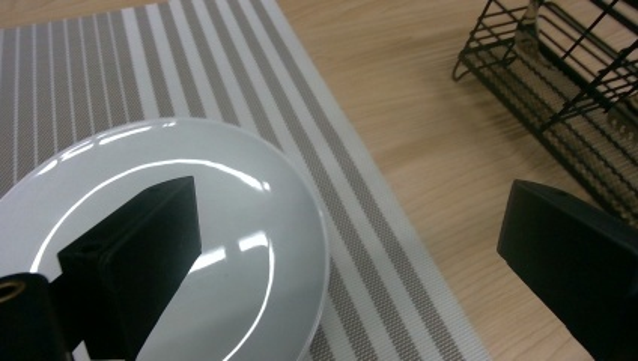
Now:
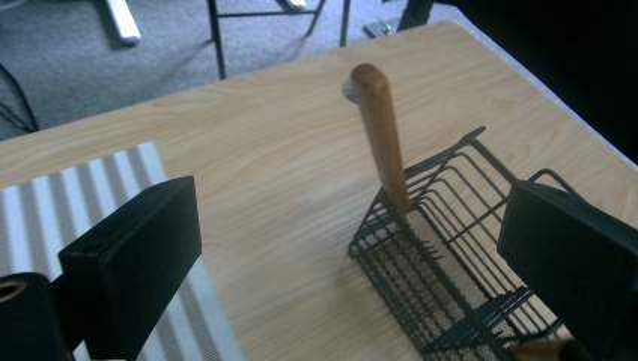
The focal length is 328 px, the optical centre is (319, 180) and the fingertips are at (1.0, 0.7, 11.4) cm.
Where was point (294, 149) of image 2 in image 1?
[396, 1]
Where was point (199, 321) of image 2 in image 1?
[314, 105]
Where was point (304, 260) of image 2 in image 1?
[410, 78]
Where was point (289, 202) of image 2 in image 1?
[394, 36]
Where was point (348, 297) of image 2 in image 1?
[454, 108]
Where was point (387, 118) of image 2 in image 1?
out of view
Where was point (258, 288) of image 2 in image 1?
[367, 91]
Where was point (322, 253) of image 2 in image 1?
[427, 75]
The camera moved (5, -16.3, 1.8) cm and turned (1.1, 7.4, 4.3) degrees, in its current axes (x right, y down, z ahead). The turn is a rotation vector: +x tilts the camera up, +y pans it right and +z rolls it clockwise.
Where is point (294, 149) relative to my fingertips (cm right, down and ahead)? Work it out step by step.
Match in image 1: (396, 1)
Lens distortion: small
With the camera's turn undone = (396, 1) rotated by (-1.1, -7.4, -4.3) degrees = (339, 9)
Disparity in y = 9 - 149 = -140 px
Pixels from centre = 9 - 180 = -171 px
Depth = (focal length × move down - pixels from centre × move ahead) / disparity = (328 × (-16.3) - (-171) × 1.8) / (-140) = (-5346.4 - (-307.8)) / (-140) = -5038.6 / (-140) = 36.0 cm
Right of the camera = (x - centre x) × depth / focal length = (294 - 319) × 36.0 / 328 = -2.7 cm
Down from the camera = (y - centre y) × depth / focal length = (149 - 180) × 36.0 / 328 = -3.4 cm
From the fingertips = (right, down, depth) - fingertips = (-2.7, -3.4, 36.0) - (1.0, 0.7, 11.4) = (-3.7, -4.1, 24.6) cm
Would closing now pinch that exact spot? no
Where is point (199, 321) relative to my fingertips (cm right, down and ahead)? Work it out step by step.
Match in image 1: (314, 105)
Lens distortion: small
With the camera's turn undone = (314, 105) rotated by (-1.1, -7.4, -4.3) degrees = (266, 113)
Disparity in y = 113 - 321 = -208 px
Pixels from centre = 113 - 180 = -67 px
Depth = (focal length × move down - pixels from centre × move ahead) / disparity = (328 × (-16.3) - (-67) × 1.8) / (-208) = (-5346.4 - (-120.6)) / (-208) = -5225.8 / (-208) = 25.1 cm
Right of the camera = (x - centre x) × depth / focal length = (199 - 319) × 25.1 / 328 = -9.2 cm
Down from the camera = (y - centre y) × depth / focal length = (321 - 180) × 25.1 / 328 = 10.8 cm
From the fingertips = (right, down, depth) - fingertips = (-9.2, 10.8, 25.1) - (1.0, 0.7, 11.4) = (-10.2, 10.1, 13.7) cm
Would closing now pinch that exact spot? no
